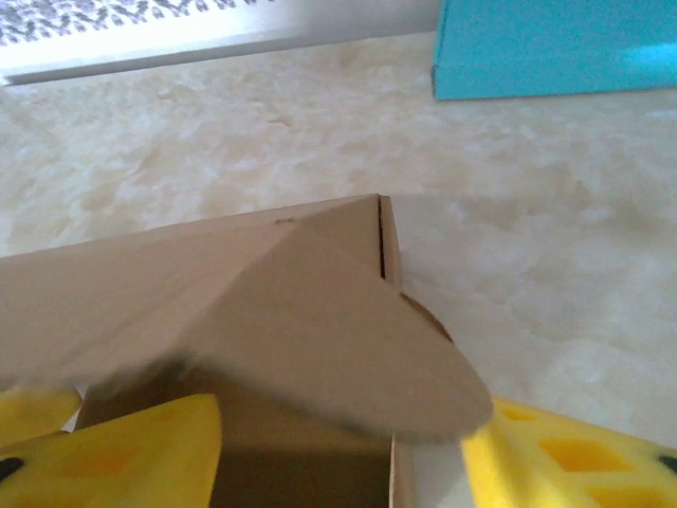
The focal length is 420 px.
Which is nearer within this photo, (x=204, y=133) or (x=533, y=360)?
(x=533, y=360)

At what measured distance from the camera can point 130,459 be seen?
2.66 inches

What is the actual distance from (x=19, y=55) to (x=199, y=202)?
0.46 metres

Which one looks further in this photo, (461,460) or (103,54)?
(103,54)

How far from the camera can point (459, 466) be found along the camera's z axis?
19.0 centimetres

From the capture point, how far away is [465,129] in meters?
0.30

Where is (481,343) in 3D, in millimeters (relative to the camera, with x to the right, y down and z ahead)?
(75, 45, 219)

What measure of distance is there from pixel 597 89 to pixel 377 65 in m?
0.18

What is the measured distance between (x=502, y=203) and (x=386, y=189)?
0.08 metres

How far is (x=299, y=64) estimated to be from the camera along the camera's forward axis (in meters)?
0.41

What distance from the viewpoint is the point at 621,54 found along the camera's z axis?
0.27m

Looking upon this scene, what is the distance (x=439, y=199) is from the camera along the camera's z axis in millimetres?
277

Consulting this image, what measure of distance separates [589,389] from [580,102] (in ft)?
0.68

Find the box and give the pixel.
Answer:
(286, 319)

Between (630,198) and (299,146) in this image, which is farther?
(299,146)

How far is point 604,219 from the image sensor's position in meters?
0.24

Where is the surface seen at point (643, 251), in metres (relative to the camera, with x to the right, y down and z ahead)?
(0.165, -0.004, 0.223)

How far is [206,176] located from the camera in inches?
13.89
